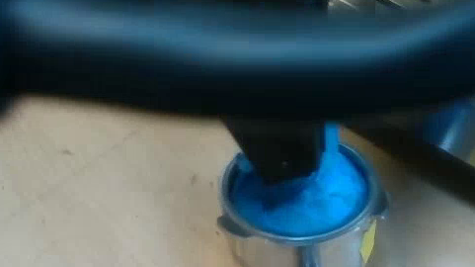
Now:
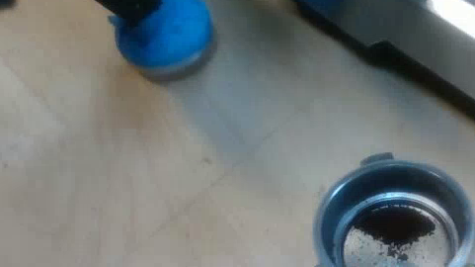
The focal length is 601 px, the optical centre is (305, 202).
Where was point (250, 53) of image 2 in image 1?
hidden
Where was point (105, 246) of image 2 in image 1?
out of view
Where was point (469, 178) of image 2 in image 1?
hidden
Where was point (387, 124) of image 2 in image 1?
hidden
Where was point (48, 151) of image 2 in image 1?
out of view
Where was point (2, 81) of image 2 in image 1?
out of view
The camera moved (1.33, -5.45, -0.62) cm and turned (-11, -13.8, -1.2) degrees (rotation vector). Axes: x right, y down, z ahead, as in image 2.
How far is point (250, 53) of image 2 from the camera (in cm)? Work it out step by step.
In image 1: hidden, so can't triangulate
Depth by eye ≈ 32.7 cm
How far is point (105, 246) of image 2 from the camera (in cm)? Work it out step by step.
In image 1: out of view, so can't triangulate
Depth by eye ≈ 27.7 cm
